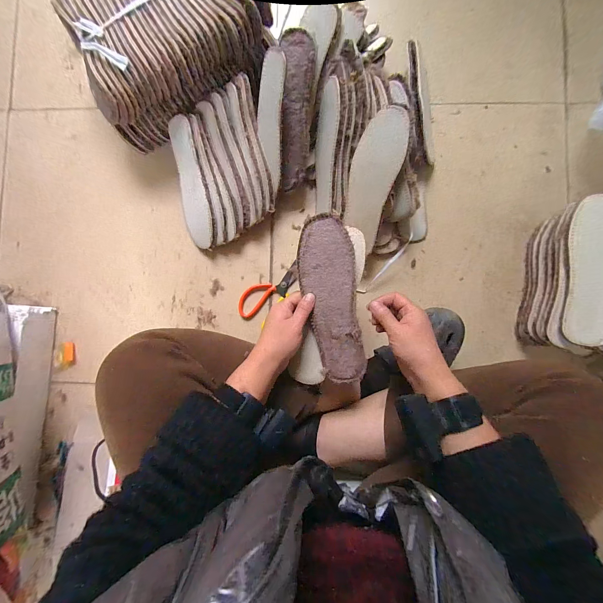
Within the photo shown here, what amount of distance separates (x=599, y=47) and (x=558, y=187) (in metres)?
0.28

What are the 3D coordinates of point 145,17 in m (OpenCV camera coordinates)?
(-0.260, -0.473, 0.464)

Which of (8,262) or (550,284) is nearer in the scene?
(550,284)

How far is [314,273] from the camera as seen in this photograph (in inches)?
15.87

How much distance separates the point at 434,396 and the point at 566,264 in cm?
36.6

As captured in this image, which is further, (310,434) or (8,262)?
(8,262)

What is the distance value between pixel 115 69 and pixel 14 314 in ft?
1.60

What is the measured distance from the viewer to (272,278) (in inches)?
23.08

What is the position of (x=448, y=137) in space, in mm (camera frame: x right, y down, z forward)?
(307, -341, 581)

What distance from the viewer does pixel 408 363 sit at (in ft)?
1.14

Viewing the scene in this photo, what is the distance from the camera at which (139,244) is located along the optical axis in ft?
2.02

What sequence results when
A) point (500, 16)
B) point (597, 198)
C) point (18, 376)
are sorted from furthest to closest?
point (500, 16), point (18, 376), point (597, 198)

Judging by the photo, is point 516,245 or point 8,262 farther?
point 8,262

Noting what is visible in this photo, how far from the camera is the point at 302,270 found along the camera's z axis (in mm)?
405

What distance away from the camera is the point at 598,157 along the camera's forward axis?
538 millimetres

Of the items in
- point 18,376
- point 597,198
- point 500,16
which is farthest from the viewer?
point 500,16

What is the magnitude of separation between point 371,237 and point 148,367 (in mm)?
418

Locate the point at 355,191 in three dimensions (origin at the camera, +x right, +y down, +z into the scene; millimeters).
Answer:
(99, -201, 510)

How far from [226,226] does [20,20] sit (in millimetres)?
736

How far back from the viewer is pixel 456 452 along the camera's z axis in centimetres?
30.1

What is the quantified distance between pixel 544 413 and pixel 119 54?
824 millimetres

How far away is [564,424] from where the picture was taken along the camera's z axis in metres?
0.32

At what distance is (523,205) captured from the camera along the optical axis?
0.57m
